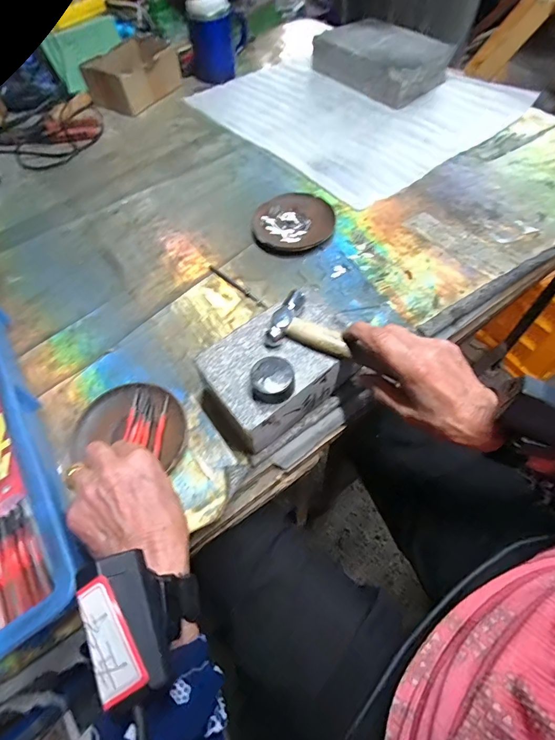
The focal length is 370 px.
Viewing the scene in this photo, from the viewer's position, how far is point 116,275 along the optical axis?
0.519 metres

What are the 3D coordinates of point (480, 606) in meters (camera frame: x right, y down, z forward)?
(0.154, 0.179, 0.284)

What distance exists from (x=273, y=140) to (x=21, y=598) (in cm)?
71.9

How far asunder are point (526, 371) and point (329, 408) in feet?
2.863

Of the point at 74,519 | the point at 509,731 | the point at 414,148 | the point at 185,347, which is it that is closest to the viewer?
the point at 509,731

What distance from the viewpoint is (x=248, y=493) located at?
1.201ft

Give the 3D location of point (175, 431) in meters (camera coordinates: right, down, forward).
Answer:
(-0.102, 0.062, 0.375)

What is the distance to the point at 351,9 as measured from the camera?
1174 mm

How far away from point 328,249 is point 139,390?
0.307 meters

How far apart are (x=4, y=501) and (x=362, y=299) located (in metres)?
0.435

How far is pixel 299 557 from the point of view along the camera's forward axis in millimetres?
392

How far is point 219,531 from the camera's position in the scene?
36.4 centimetres

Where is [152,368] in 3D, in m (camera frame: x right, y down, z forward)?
(-0.144, -0.002, 0.429)

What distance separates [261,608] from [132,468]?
0.646 feet

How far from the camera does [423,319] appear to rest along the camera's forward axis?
44.0cm

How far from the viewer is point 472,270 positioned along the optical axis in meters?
0.477

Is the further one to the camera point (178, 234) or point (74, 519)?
point (178, 234)

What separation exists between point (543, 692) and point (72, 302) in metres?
0.572

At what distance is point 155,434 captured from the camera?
1.214 ft

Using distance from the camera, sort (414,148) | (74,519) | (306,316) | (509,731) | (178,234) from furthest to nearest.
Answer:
(414,148) > (178,234) > (306,316) > (74,519) > (509,731)

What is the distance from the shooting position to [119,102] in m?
0.736

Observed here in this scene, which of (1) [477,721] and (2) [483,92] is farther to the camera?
(2) [483,92]
